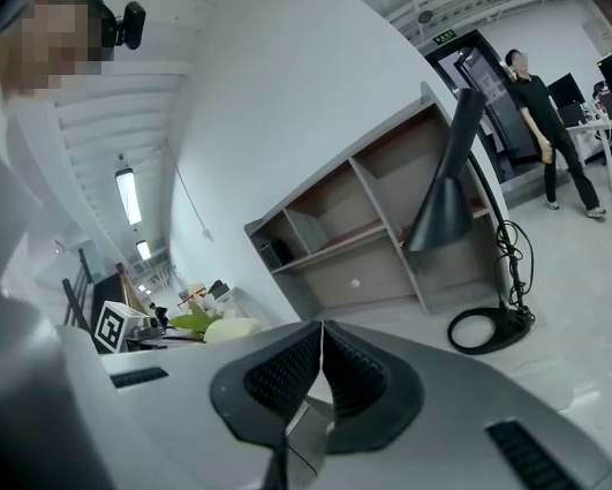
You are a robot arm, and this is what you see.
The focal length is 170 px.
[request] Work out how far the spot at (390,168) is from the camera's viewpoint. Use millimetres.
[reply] ~479 millimetres
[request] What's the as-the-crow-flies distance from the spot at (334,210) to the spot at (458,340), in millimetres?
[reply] ~594 millimetres
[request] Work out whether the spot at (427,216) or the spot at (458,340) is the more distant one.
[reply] The spot at (458,340)
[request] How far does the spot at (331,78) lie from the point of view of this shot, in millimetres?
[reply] ~462 millimetres
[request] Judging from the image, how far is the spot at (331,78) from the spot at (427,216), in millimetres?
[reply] ~586 millimetres
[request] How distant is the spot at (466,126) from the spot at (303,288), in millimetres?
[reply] ~935 millimetres
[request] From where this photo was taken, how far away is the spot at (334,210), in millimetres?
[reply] ~675 millimetres
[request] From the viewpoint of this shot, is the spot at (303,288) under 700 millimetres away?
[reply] Nope
